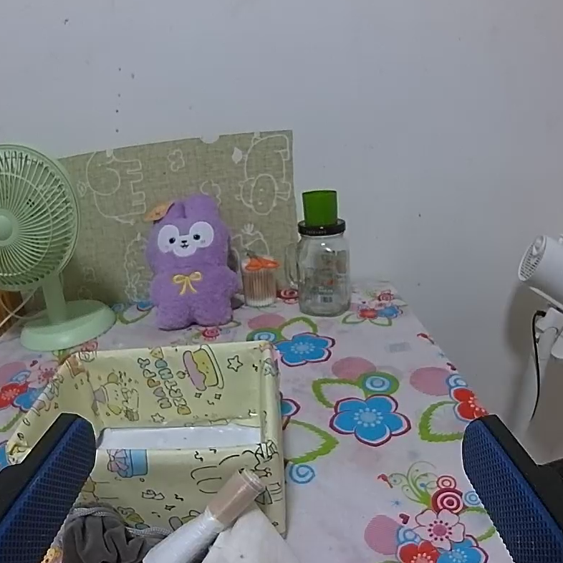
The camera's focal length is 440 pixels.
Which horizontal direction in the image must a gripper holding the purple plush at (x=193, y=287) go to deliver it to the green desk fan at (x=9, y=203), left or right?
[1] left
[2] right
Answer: [1] left
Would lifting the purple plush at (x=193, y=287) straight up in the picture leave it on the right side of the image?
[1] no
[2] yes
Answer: [1] no
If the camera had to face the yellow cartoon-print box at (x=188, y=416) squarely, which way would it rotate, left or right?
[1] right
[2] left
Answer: [2] left
